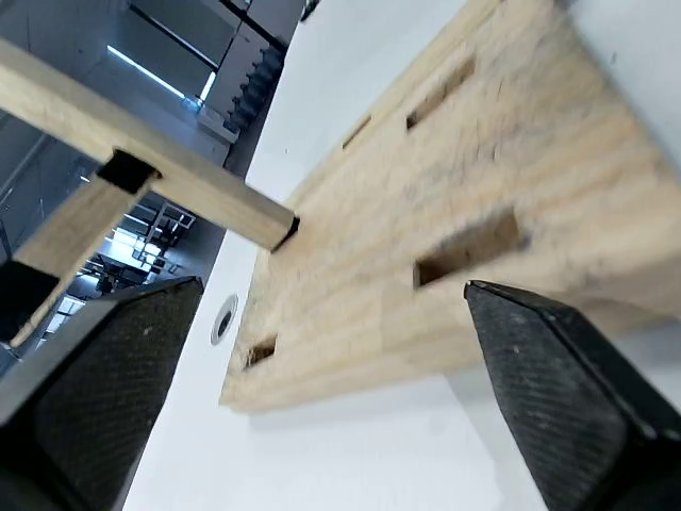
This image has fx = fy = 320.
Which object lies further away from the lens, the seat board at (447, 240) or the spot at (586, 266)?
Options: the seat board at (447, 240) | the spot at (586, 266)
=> the seat board at (447, 240)
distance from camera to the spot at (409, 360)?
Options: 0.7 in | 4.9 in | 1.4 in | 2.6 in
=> 4.9 in
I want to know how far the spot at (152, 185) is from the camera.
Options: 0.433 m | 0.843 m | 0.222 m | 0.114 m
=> 0.222 m
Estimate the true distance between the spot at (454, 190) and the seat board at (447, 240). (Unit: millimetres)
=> 22 mm
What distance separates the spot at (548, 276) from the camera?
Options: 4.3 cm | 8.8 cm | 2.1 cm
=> 8.8 cm
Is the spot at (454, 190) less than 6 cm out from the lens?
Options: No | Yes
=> No
